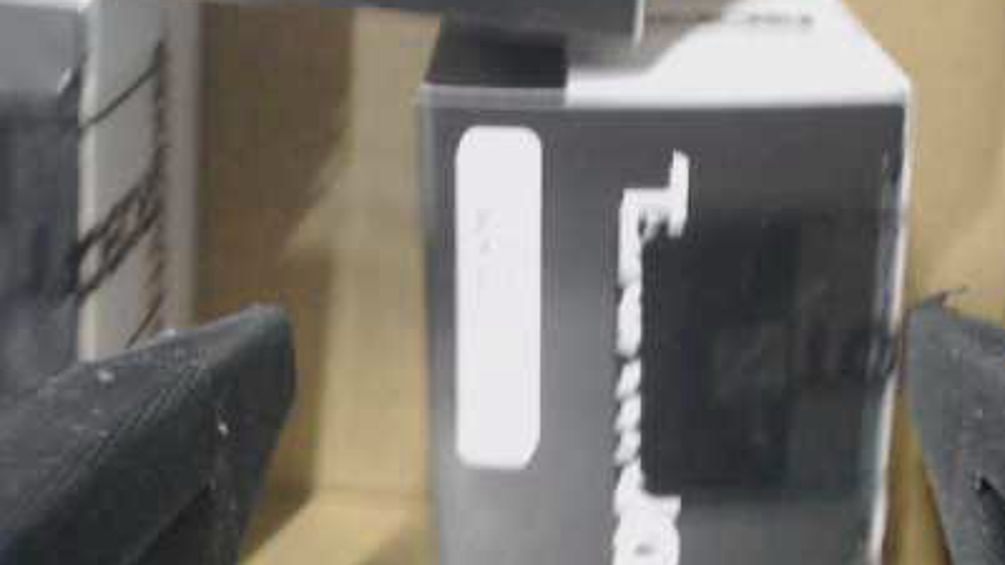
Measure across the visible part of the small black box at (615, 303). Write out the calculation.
Real span ≈ 4.7 cm
Edge pixels: (425, 303), (900, 303)
Span in the image = 900 − 425 = 475 px
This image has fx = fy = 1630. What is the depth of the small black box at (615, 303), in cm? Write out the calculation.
Depth = focal length × real span ÷ span in the image = 1630 × 4.7 ÷ 475 = 16.1 cm
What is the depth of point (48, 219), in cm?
15.7
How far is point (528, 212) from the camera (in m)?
0.16
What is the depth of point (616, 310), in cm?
16.2
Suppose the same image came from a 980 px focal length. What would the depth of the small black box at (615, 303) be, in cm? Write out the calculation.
Depth = focal length × real span ÷ span in the image = 980 × 4.7 ÷ 475 = 9.7 cm
